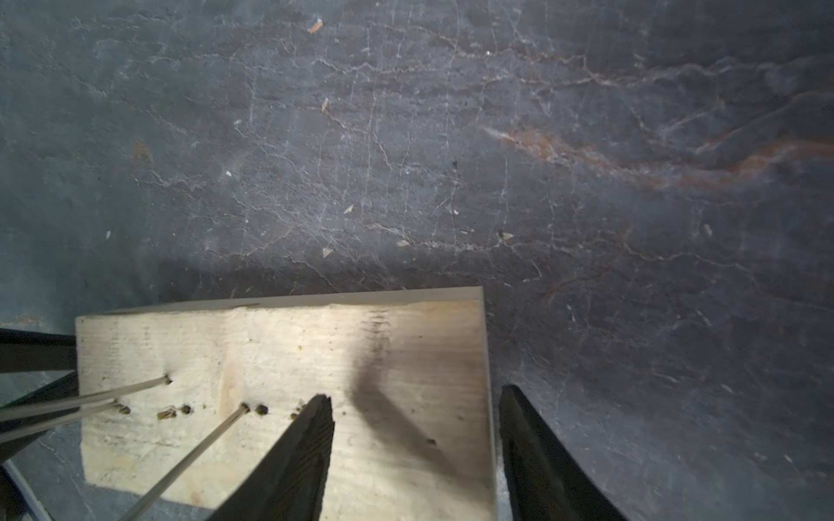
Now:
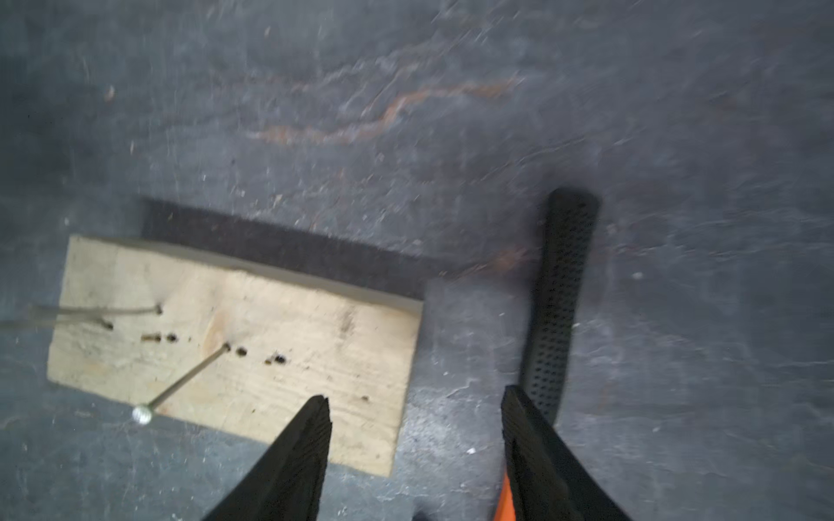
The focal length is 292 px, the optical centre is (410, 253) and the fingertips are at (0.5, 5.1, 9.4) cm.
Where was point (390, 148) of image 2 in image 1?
[732, 222]
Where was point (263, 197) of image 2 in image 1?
[484, 228]
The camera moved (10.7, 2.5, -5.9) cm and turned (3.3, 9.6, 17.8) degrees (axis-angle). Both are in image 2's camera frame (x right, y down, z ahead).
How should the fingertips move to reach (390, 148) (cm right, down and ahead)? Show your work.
Match in image 1: (732, 222)
Lens distortion: small
Without the rotation = (732, 222) rotated by (-3.3, -9.6, -17.8) degrees = (620, 167)
Shift in x = 620 - 390 = 230 px
Pixels from centre = 620 - 410 = 210 px
Depth = (focal length * move right - pixels from centre * move ahead) / shift = (292 * 10.7 - 210 * (-5.9)) / 230 = (3124.4 - (-1239)) / 230 = 4363.4 / 230 = 19.0 cm
Right of the camera ~ -1.3 cm
Down from the camera ~ -6.3 cm
Offset = (right, down, depth) - fingertips = (-1.3, -6.3, 19.0) - (0.5, 5.1, 9.4) = (-1.8, -11.4, 9.6) cm
Between the fingers? no
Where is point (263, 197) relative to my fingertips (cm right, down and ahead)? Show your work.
Match in image 1: (484, 228)
Lens distortion: small
Without the rotation = (484, 228) rotated by (-3.3, -9.6, -17.8) degrees = (426, 232)
Shift in x = 426 - 263 = 163 px
Pixels from centre = 426 - 410 = 16 px
Depth = (focal length * move right - pixels from centre * move ahead) / shift = (292 * 10.7 - 16 * (-5.9)) / 163 = (3124.4 - (-94.4)) / 163 = 3218.8 / 163 = 19.7 cm
Right of the camera ~ -9.9 cm
Down from the camera ~ -3.5 cm
Offset = (right, down, depth) - fingertips = (-9.9, -3.5, 19.7) - (0.5, 5.1, 9.4) = (-10.4, -8.6, 10.3) cm
Between the fingers? no
